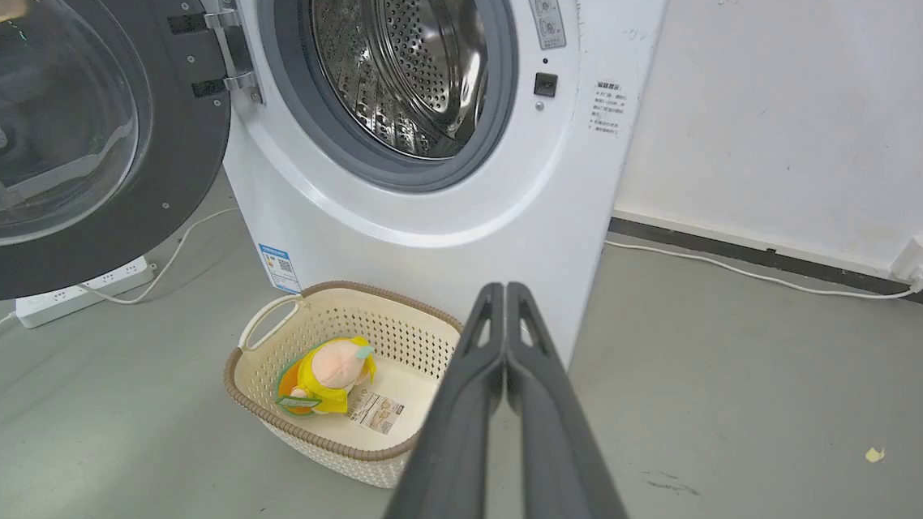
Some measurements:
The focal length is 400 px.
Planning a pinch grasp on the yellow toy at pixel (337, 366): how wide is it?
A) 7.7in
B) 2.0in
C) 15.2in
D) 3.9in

D

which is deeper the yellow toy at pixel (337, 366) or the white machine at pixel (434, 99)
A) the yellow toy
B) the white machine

B

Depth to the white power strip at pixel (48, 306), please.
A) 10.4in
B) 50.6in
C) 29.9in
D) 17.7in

C

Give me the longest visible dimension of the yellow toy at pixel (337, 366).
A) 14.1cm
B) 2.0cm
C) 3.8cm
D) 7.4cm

A

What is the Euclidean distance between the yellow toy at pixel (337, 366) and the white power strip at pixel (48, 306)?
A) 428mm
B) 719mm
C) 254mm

B

